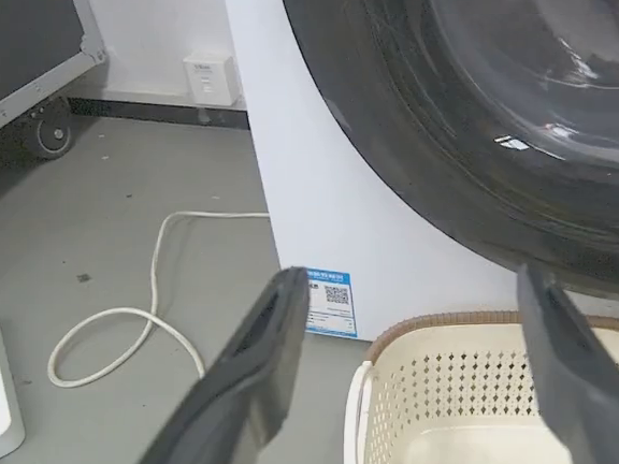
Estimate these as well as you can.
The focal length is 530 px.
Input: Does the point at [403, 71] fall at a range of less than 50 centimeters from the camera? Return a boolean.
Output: true
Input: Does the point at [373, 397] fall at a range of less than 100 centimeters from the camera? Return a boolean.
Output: true
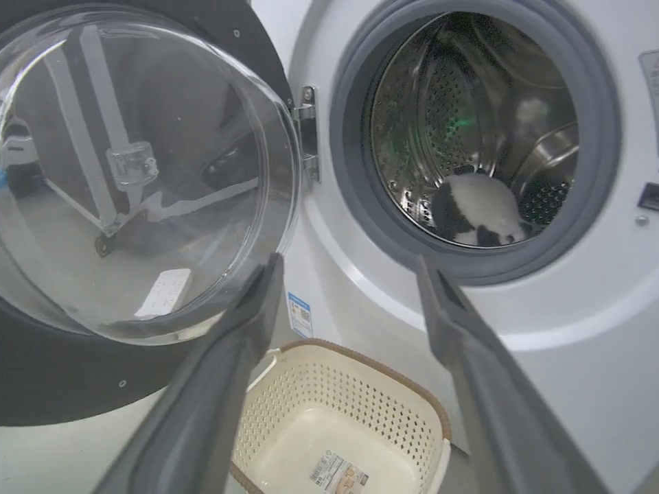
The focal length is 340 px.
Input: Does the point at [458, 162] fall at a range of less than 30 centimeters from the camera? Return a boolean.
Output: false
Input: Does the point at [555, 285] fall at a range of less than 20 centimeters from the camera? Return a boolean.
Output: false
